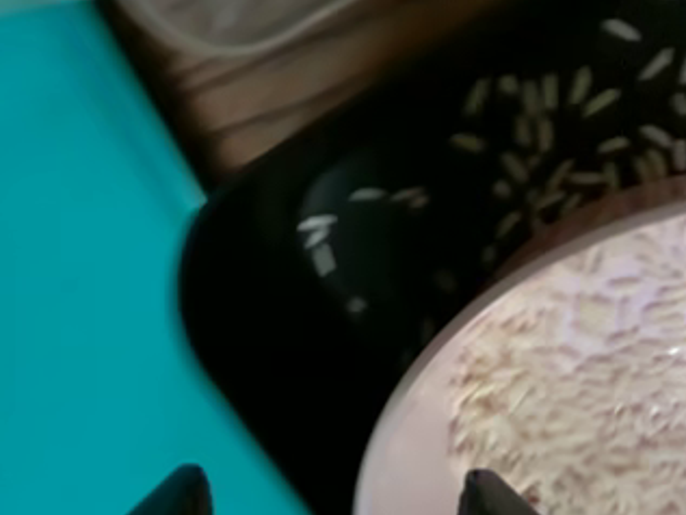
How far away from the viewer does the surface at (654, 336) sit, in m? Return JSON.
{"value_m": 0.135}
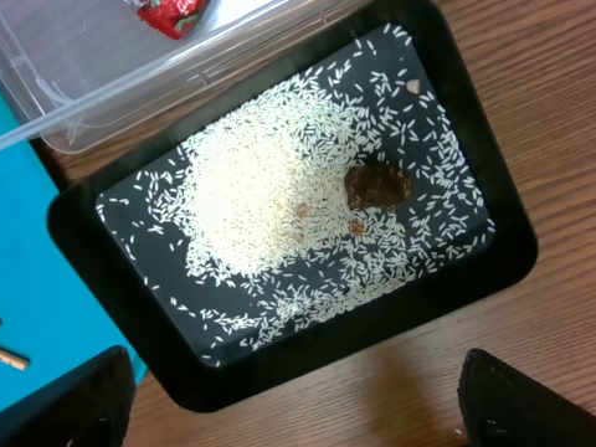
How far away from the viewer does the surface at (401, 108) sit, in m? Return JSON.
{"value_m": 0.259}
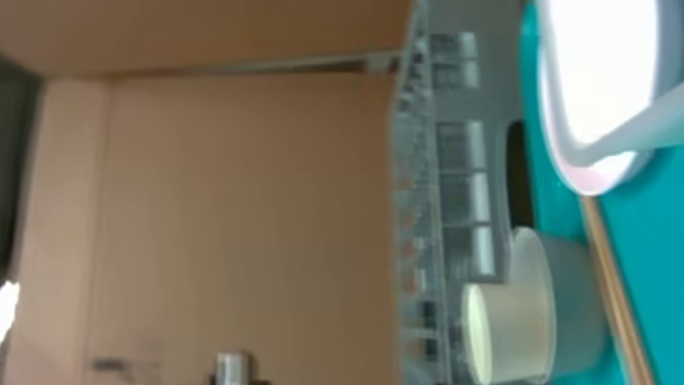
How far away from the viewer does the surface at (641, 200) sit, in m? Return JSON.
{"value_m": 0.384}
